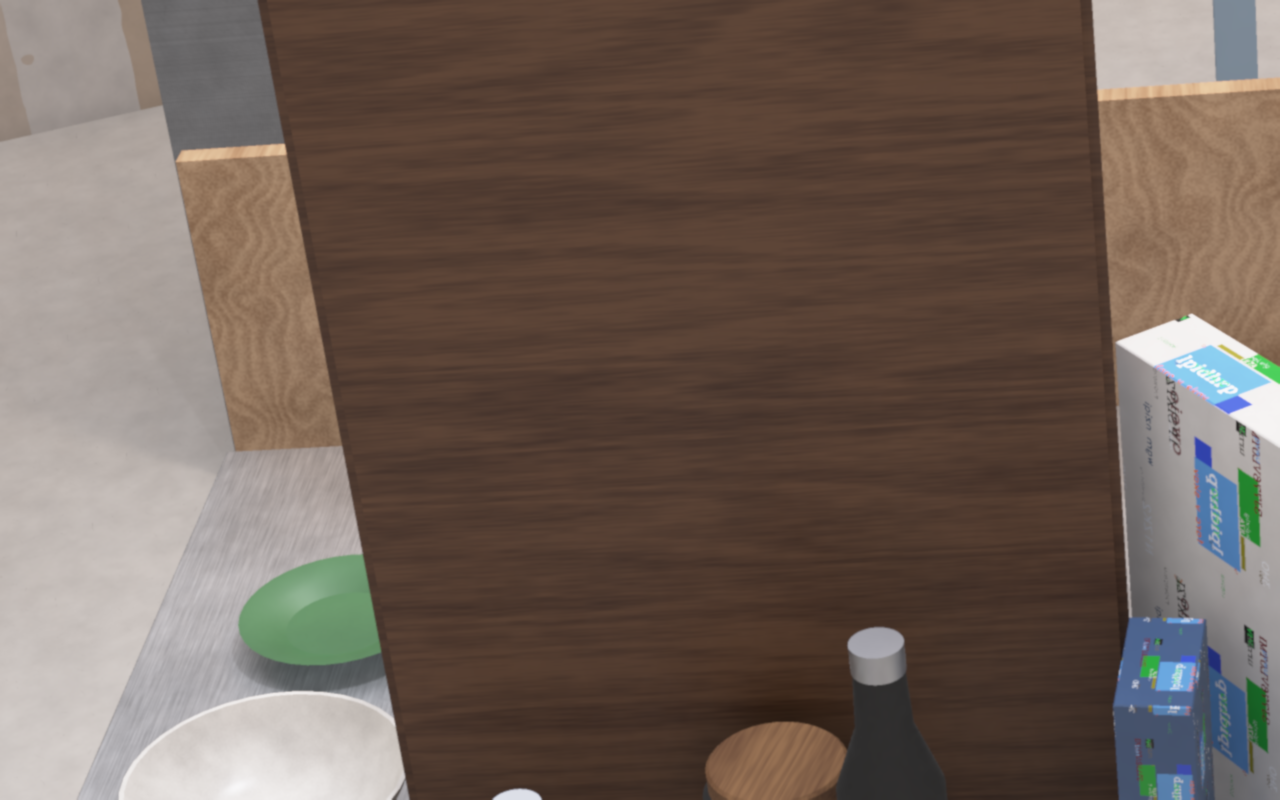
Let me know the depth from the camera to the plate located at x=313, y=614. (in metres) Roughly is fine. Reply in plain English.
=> In camera coordinates, the plate located at x=313, y=614 has a depth of 2.3 m.
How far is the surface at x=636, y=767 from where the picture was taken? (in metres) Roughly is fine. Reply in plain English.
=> The distance between the lens and the surface at x=636, y=767 is 2.0 m.
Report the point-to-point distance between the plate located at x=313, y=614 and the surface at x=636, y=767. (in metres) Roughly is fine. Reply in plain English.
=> The Euclidean distance from the plate located at x=313, y=614 to the surface at x=636, y=767 measures 0.4 m.
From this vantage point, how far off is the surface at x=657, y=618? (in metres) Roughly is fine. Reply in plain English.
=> The distance from the camera to the surface at x=657, y=618 is 1.9 m.
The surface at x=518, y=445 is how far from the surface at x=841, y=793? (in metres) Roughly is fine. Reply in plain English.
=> As the crow flies, the surface at x=841, y=793 to the surface at x=518, y=445 is 0.3 m.
